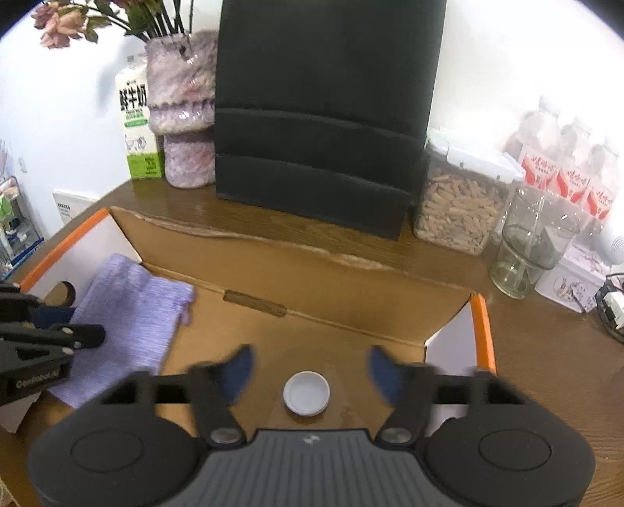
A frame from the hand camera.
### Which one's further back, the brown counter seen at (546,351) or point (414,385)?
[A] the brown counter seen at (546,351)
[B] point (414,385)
[A]

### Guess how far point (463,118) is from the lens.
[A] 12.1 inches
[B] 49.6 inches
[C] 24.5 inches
[A]

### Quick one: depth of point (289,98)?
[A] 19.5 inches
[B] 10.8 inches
[B]

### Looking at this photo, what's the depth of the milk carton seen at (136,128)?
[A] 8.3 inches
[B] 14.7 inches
[B]

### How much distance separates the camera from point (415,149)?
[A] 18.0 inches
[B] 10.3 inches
[B]

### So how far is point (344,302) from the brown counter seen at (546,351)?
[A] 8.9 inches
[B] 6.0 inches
[A]

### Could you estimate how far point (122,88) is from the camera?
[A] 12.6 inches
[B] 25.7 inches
[A]

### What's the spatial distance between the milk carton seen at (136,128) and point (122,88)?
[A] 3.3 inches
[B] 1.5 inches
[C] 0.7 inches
[A]

